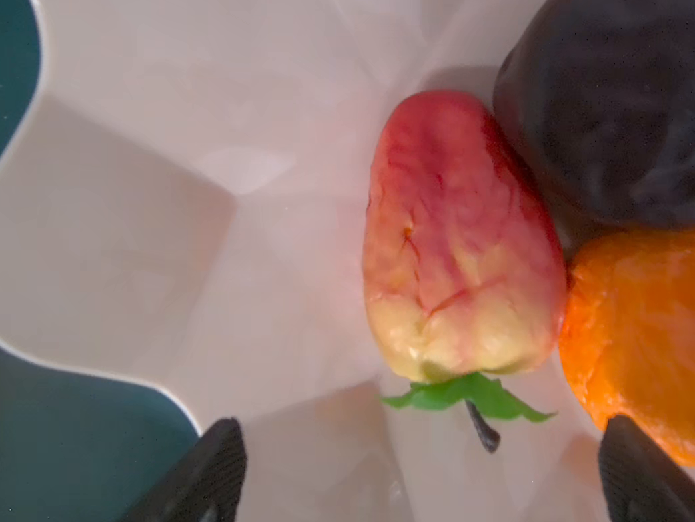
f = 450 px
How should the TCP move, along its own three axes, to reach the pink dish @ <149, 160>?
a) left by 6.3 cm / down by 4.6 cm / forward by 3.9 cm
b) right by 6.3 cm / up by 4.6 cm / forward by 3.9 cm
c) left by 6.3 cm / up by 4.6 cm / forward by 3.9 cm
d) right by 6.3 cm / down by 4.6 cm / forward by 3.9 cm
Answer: c
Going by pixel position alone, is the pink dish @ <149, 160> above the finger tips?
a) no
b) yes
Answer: b
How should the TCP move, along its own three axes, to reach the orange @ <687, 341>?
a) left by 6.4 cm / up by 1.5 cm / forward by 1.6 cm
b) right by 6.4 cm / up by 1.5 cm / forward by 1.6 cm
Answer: b
